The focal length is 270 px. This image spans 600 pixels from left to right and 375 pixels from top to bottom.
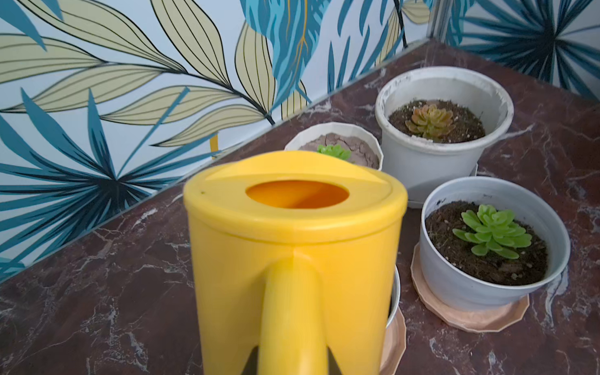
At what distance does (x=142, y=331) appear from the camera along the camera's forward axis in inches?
15.45

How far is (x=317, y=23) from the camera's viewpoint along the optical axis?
0.606m

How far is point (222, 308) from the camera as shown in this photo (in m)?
0.094

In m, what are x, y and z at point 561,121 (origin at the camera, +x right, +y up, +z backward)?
(0.478, 0.112, -0.530)

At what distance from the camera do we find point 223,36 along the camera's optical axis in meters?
0.509

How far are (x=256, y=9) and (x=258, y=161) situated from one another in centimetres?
48.7

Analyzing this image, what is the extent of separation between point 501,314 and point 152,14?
24.93 inches

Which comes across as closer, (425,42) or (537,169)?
(537,169)

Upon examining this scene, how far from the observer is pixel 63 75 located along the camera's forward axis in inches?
15.97

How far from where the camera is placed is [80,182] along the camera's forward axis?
494mm

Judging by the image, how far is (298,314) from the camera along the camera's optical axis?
0.064 metres

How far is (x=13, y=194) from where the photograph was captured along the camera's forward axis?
1.456ft

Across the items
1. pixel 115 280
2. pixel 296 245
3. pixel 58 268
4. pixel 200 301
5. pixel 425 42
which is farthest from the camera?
pixel 425 42

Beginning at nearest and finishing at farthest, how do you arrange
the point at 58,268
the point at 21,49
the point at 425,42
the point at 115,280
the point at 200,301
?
the point at 200,301 < the point at 21,49 < the point at 115,280 < the point at 58,268 < the point at 425,42

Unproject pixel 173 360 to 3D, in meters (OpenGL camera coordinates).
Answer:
(-0.177, -0.225, -0.363)

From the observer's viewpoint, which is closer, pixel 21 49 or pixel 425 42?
pixel 21 49

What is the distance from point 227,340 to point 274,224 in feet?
0.162

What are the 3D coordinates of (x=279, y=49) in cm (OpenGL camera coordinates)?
(-4.6, 27.0, -58.6)

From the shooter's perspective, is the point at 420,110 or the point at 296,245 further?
the point at 420,110

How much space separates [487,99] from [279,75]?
39.4 cm

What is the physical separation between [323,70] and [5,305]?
76.5 cm

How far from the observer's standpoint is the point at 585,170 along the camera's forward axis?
461 mm

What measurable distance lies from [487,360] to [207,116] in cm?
58.4
